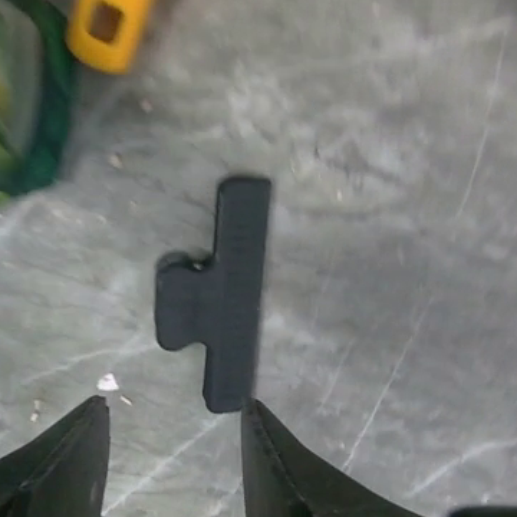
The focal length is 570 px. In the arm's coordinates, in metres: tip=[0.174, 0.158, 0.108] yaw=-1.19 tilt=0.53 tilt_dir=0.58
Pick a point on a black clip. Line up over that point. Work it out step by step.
Black clip: at (208, 299)
Going straight down, the gripper lands at: (206, 310)
Offset right in the image ≈ 0.001 m
Offset up in the image ≈ 0.004 m
Image right, in the arm's axes = (cos(yaw), sin(yaw)) = (cos(-1.19), sin(-1.19)) = (0.372, -0.928)
Image up, in the arm's axes = (-sin(yaw), cos(yaw)) = (0.928, 0.372)
Move = offset right × image right + offset up × image up = 0.001 × (0.372, -0.928) + 0.004 × (0.928, 0.372) = (0.004, 0.001) m
Target = tip + move = (0.174, 0.158) + (0.004, 0.001) = (0.178, 0.159) m
Distance to move = √(0.004² + 0.001²) = 0.004 m
Lined up before moving (within 0.02 m)? 0.004 < 0.02, so yes
